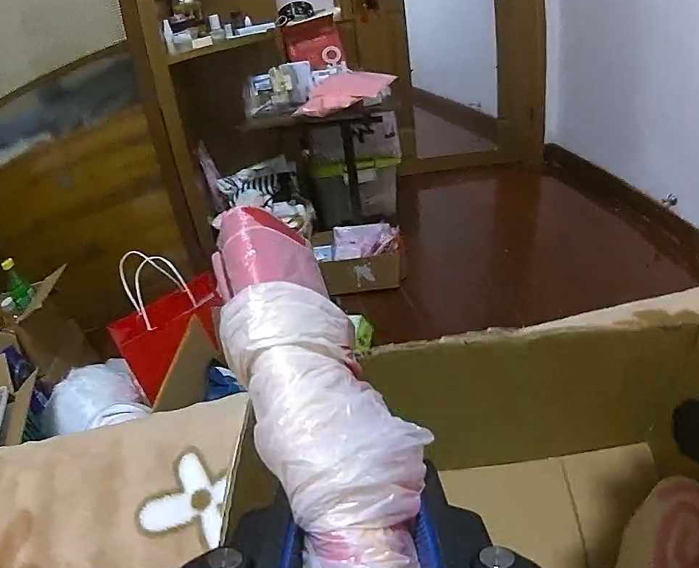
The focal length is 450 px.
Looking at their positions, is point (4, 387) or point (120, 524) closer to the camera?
point (120, 524)

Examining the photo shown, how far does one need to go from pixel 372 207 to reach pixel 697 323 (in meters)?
1.358

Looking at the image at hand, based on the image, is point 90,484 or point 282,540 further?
point 90,484

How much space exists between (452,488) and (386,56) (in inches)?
67.11

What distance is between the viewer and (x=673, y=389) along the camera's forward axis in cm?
21.1

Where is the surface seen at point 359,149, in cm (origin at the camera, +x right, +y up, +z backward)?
(2.9, 42.8, -138.0)

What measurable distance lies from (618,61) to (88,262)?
78.72 inches

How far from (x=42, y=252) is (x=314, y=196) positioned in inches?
35.30

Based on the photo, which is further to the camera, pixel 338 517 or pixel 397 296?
pixel 397 296

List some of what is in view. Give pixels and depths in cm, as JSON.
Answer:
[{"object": "pink swirl plush", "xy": [681, 547], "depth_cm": 13.6}, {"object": "red bag", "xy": [163, 336], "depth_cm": 71.0}, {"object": "open cardboard box", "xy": [518, 380], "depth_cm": 21.4}, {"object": "tan flowered blanket", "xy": [3, 540], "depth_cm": 23.5}]

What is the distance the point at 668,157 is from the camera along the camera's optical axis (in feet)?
4.179

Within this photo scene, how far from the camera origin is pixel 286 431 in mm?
90

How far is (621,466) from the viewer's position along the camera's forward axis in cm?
23.6

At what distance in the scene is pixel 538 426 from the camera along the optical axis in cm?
23.4

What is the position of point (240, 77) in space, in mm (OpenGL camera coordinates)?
(-319, 624, -1205)

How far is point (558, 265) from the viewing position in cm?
129.7

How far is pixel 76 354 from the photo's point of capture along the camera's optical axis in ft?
3.190

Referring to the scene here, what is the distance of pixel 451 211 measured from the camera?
164.0 cm
